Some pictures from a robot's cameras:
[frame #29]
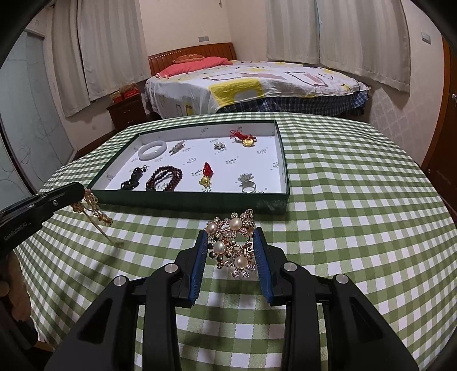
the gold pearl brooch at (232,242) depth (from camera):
12.0 centimetres
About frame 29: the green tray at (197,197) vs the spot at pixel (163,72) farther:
the spot at pixel (163,72)
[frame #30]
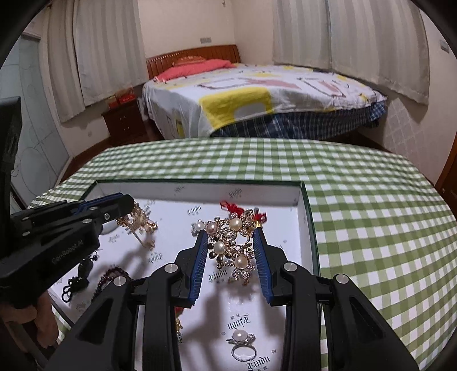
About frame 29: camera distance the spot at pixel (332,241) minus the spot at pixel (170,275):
9.5 centimetres
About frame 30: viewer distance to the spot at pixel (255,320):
11.4 centimetres
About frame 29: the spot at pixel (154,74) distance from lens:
185.1 centimetres
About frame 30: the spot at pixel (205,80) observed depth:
72.1 centimetres
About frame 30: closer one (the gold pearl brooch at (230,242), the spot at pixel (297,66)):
the gold pearl brooch at (230,242)
